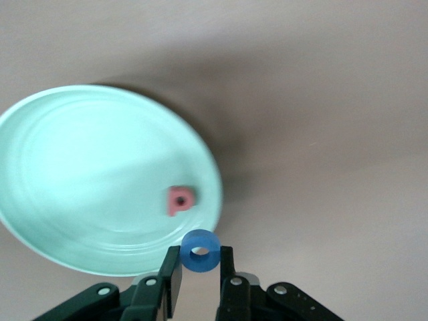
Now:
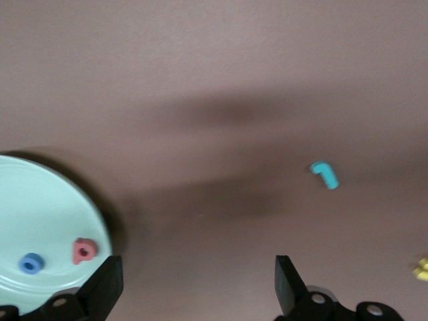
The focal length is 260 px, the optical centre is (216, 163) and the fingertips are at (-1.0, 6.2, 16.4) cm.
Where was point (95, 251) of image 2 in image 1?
[194, 200]
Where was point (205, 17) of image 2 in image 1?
out of view
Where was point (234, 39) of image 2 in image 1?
out of view
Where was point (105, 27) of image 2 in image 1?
out of view
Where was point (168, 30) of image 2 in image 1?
out of view
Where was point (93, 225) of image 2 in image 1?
[195, 169]
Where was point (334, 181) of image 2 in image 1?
out of view
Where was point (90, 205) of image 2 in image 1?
[201, 147]
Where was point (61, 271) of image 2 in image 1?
[153, 227]
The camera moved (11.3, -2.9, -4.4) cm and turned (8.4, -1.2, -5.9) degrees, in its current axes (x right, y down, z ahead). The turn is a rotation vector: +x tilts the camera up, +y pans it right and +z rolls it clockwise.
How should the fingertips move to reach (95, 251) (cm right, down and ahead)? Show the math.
In image 1: (194, 200)
Lens distortion: small
With the camera's turn undone = (194, 200) rotated by (-8.4, 1.2, 5.9) degrees = (193, 238)
Shift in x = 193 - 95 = 98 px
Pixels from centre = 193 - 216 = -23 px
Depth = (focal length · move right - pixels from centre · move ahead) / shift = (260 · 11.3 - (-23) · (-4.4)) / 98 = (2938 - 101.2) / 98 = 2836.8 / 98 = 28.9 cm
Right of the camera ≈ -13.6 cm
Down from the camera ≈ 10.0 cm
From the fingertips = (right, down, depth) - fingertips = (-13.6, 10.0, 28.9) - (-1.0, 6.2, 16.4) = (-12.6, 3.8, 12.5) cm
Would closing now pinch that exact spot? no
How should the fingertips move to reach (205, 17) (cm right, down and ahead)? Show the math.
In image 1: out of view, so can't triangulate
Depth by eye ≈ 22.2 cm
Right of the camera = (x - centre x) · depth / focal length = (205 - 216) · 22.2 / 260 = -0.9 cm
Down from the camera = (y - centre y) · depth / focal length = (17 - 163) · 22.2 / 260 = -12.5 cm
From the fingertips = (right, down, depth) - fingertips = (-0.9, -12.5, 22.2) - (-1.0, 6.2, 16.4) = (0.1, -18.7, 5.8) cm
Would closing now pinch that exact spot? no
